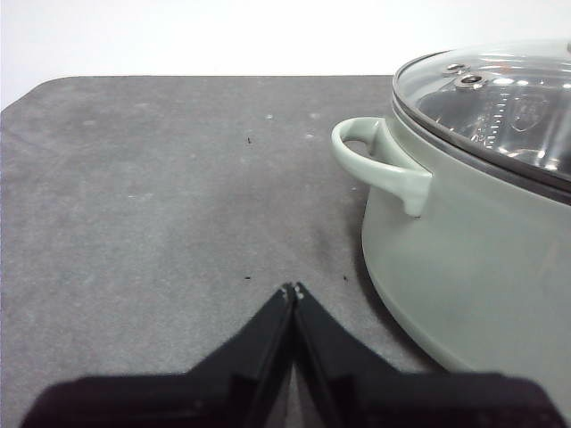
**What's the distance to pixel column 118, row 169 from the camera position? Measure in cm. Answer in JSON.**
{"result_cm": 43.5}

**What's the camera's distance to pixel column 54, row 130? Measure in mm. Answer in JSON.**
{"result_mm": 518}

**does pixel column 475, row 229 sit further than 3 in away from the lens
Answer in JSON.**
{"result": true}

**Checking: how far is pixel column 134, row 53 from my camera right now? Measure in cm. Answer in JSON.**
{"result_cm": 70.2}

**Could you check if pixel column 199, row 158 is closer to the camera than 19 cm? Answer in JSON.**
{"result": false}

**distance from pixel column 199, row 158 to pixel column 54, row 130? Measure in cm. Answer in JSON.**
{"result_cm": 20.8}

